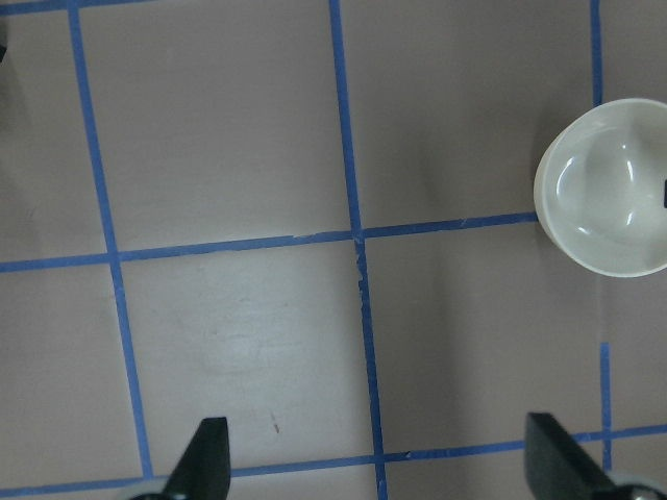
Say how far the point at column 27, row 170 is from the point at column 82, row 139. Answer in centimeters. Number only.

6.3

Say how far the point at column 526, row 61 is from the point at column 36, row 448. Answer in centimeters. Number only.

63.0

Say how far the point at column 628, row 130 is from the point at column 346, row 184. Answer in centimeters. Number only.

27.3

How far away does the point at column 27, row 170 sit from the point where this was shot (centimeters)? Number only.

46.4

